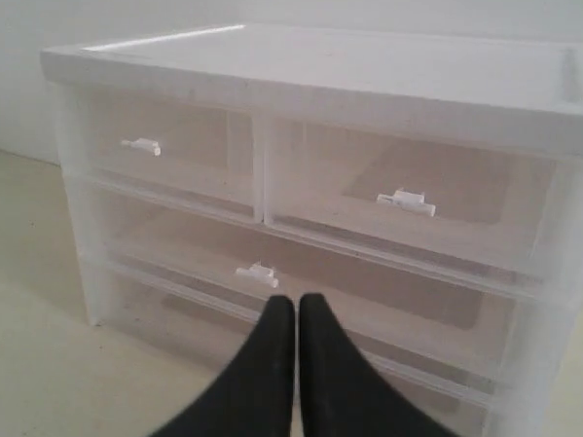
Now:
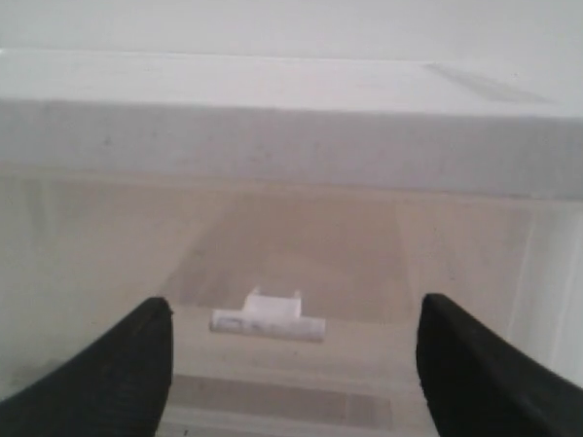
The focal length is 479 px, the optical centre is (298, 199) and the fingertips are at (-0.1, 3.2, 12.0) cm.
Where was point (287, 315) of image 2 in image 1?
[415, 201]
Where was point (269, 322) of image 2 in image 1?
[405, 202]
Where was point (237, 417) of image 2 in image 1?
[383, 253]
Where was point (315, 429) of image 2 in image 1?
[423, 265]
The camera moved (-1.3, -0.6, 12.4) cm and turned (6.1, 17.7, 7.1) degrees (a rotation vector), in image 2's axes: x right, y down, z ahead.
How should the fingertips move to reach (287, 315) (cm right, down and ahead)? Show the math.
Same point in image 1: (415, 201)
Lens distortion: small
Corrected for the turn = (415, 201) rotated by (-6.1, -17.7, -7.1) degrees = (268, 247)
Shift in y = 247 - 315 = -68 px
Pixels from centre = 247 - 199 = 48 px
Depth = (focal length · move down - pixels from centre · move ahead) / shift = (479 · (-0.6) - 48 · 12.4) / (-68) = (-287.4 - 595.2) / (-68) = -882.6 / (-68) = 13.0 cm
Right of the camera = (x - centre x) · depth / focal length = (287 - 298) · 13.0 / 479 = -0.3 cm
Down from the camera = (y - centre y) · depth / focal length = (315 - 199) · 13.0 / 479 = 3.1 cm
Offset = (right, down, depth) - fingertips = (-0.3, 3.1, 13.0) - (-0.1, 3.2, 12.0) = (-0.2, -0.1, 1.0) cm
Would the fingertips close on that exact spot? maybe
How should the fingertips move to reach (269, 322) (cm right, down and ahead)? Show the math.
Same point in image 1: (405, 202)
Lens distortion: small
Corrected for the turn = (405, 202) rotated by (-6.1, -17.7, -7.1) degrees = (258, 249)
Shift in y = 249 - 322 = -73 px
Pixels from centre = 249 - 199 = 50 px
Depth = (focal length · move down - pixels from centre · move ahead) / shift = (479 · (-0.6) - 50 · 12.4) / (-73) = (-287.4 - 620) / (-73) = -907.4 / (-73) = 12.4 cm
Right of the camera = (x - centre x) · depth / focal length = (269 - 298) · 12.4 / 479 = -0.8 cm
Down from the camera = (y - centre y) · depth / focal length = (322 - 199) · 12.4 / 479 = 3.2 cm
Offset = (right, down, depth) - fingertips = (-0.8, 3.2, 12.4) - (-0.1, 3.2, 12.0) = (-0.7, 0.0, 0.4) cm
Would the fingertips close on that exact spot? yes
